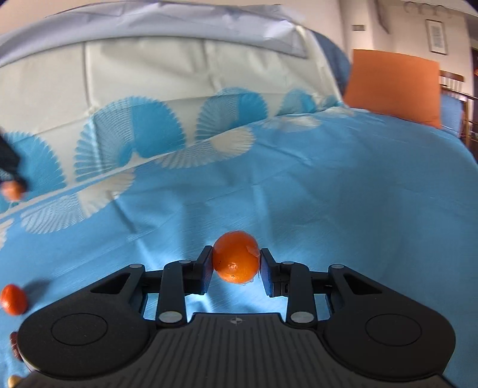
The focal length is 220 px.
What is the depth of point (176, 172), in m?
0.371
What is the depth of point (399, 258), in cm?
15.9
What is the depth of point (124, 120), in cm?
40.5
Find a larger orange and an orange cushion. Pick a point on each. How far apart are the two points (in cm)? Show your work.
Larger orange: pixel (236, 258), depth ~ 12.4 cm
Orange cushion: pixel (392, 84), depth ~ 75.9 cm
Offset across the image ~ 93.0 cm
Depth offset = 75.9 - 12.4 = 63.5 cm
Total distance = sqrt(offset across the image**2 + depth offset**2) = sqrt(93.0**2 + 63.5**2) = 112.6 cm
